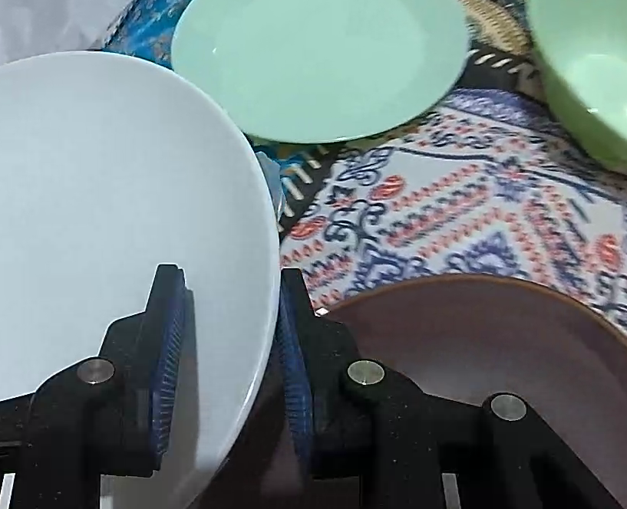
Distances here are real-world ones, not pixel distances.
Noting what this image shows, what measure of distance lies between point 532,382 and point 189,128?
0.488ft

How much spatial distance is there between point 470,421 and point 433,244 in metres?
0.124

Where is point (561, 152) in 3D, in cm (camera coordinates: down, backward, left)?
(-4.4, -21.4, -12.8)

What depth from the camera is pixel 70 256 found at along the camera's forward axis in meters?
0.139

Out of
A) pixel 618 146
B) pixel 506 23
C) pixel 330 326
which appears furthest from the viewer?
pixel 506 23

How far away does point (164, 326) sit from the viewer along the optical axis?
0.093m

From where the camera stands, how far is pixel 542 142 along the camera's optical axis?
0.708ft

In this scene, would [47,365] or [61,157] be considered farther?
[61,157]

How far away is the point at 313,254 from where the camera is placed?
20.7 cm

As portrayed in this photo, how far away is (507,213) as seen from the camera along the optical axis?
0.195 metres

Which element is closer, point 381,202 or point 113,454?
point 113,454

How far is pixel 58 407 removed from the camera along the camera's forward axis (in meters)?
0.068

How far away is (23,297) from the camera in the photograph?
0.136 meters

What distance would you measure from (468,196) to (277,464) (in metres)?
0.133

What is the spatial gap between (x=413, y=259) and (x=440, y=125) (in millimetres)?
78

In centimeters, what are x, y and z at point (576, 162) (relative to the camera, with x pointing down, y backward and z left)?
(-3.9, -21.1, -13.5)

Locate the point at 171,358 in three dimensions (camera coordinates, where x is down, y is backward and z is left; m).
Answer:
(0.021, -0.091, 0.027)

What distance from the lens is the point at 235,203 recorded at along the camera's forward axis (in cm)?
12.6

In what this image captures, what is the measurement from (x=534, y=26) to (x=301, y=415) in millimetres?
204

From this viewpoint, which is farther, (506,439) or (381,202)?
(381,202)

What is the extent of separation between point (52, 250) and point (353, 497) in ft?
0.449

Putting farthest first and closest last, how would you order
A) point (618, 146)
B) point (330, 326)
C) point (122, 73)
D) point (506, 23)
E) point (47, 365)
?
1. point (506, 23)
2. point (618, 146)
3. point (122, 73)
4. point (47, 365)
5. point (330, 326)

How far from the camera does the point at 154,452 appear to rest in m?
0.070
